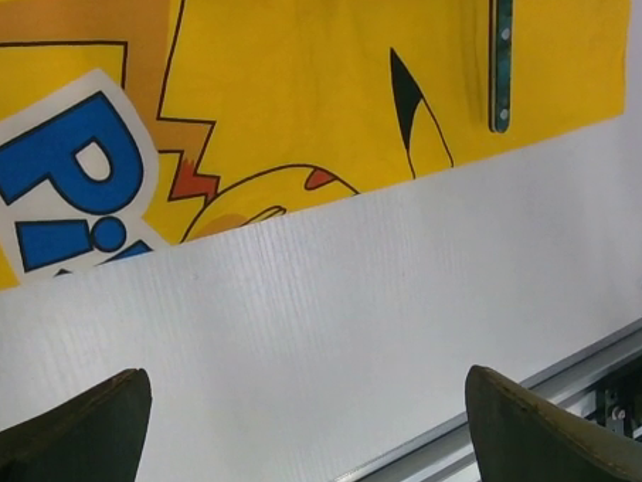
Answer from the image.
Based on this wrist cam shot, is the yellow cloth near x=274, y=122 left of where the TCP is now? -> Yes.
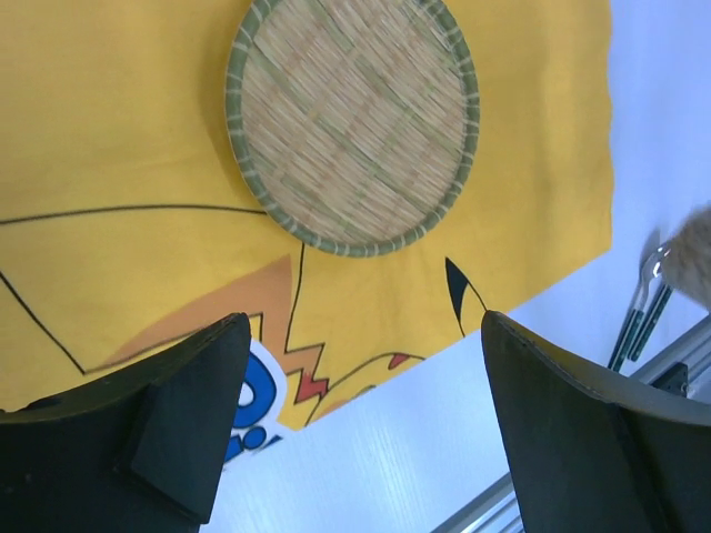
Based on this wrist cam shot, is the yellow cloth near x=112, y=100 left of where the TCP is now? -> Yes.
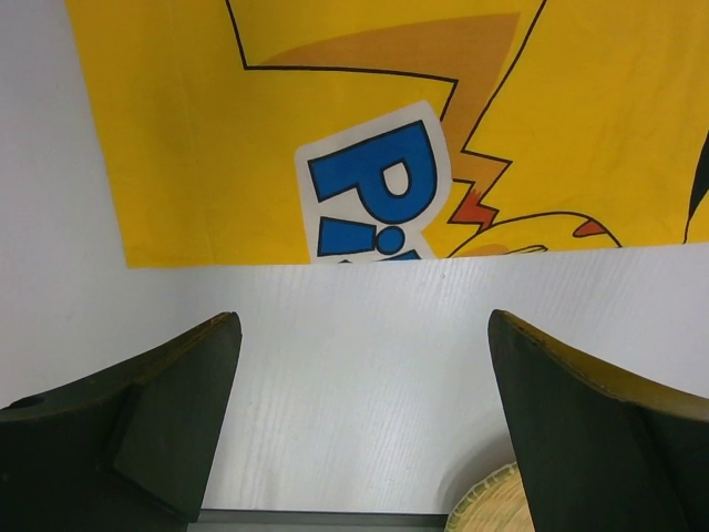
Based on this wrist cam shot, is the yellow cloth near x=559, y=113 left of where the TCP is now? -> No.
